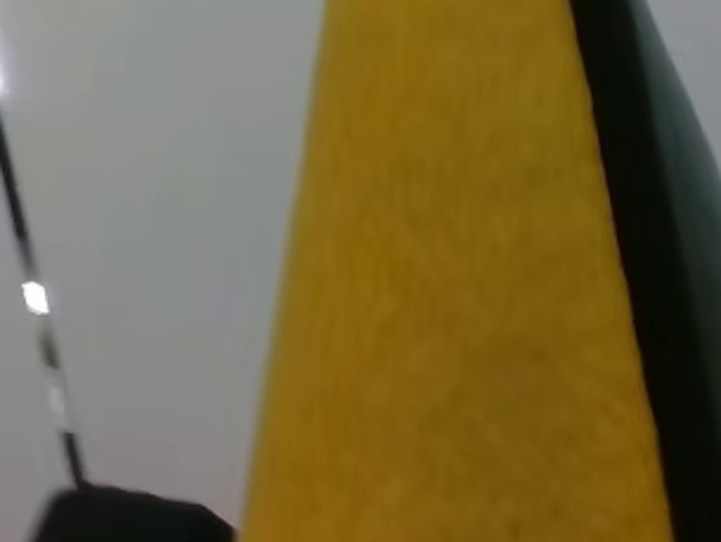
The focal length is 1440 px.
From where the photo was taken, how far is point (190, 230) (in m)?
0.463

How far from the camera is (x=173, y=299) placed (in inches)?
18.11

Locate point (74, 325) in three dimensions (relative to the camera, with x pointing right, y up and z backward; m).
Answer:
(-0.090, -0.017, -0.457)

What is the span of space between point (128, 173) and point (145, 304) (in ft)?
0.140

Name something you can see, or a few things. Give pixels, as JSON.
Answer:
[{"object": "towel", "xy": [438, 311]}]

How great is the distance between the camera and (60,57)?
46.6 centimetres

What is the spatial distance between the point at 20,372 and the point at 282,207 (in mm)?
97

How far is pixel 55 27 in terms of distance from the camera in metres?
0.467

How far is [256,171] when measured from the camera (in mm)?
467

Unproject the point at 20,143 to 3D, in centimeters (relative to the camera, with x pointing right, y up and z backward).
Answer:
(-11.0, 4.1, -46.2)

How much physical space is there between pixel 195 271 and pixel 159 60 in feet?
0.232

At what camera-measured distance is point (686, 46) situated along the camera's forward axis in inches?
19.28

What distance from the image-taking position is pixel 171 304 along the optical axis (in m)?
0.460

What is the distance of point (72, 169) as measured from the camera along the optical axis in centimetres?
46.3
